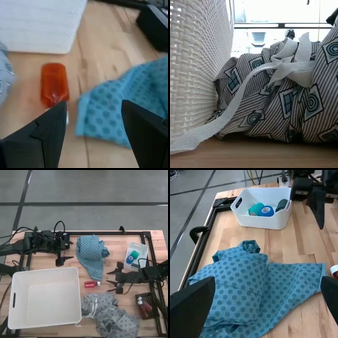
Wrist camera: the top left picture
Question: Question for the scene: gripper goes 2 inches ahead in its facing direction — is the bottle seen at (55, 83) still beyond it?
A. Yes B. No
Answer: A

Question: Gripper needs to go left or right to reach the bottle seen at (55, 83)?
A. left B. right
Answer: A

